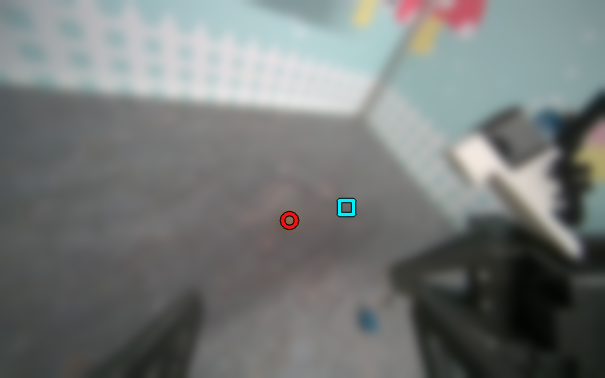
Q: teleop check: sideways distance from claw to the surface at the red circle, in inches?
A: left by 1.1
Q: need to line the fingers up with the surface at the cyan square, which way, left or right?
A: right
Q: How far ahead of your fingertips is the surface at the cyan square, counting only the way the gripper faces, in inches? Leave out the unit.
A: 14.1
